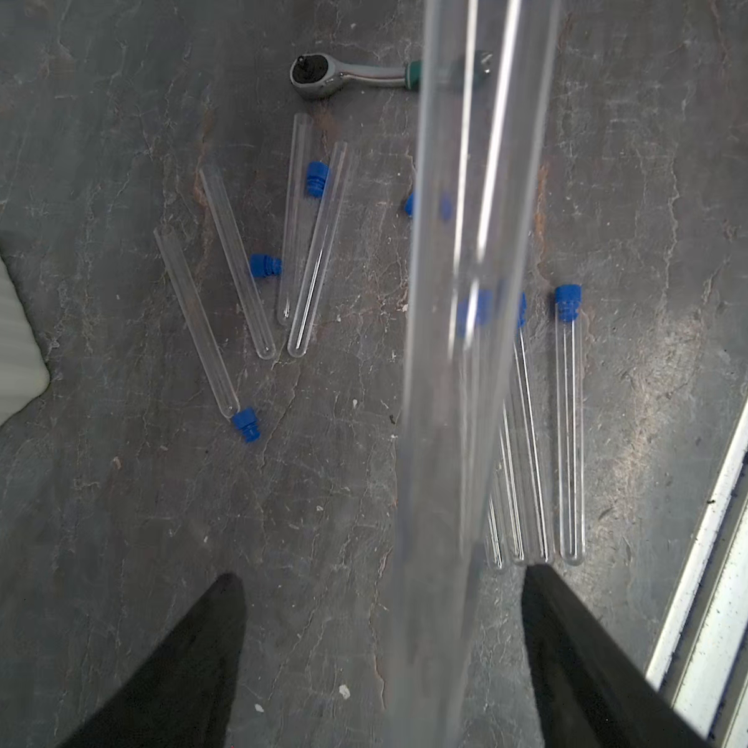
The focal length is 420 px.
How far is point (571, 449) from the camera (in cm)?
26.3
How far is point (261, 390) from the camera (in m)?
0.302
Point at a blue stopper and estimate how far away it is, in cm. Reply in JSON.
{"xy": [246, 419], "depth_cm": 29.1}
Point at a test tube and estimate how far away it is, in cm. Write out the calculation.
Pixel: (213, 182)
Edges: (206, 164), (269, 358)
Span in the image = sqrt((269 - 206)^2 + (358 - 164)^2) = 204 px
Physical span: about 15.9 cm
Depth = focal length * physical span / span in the image = 420 * 15.9 / 204 = 32.7 cm
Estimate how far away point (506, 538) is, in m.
0.262
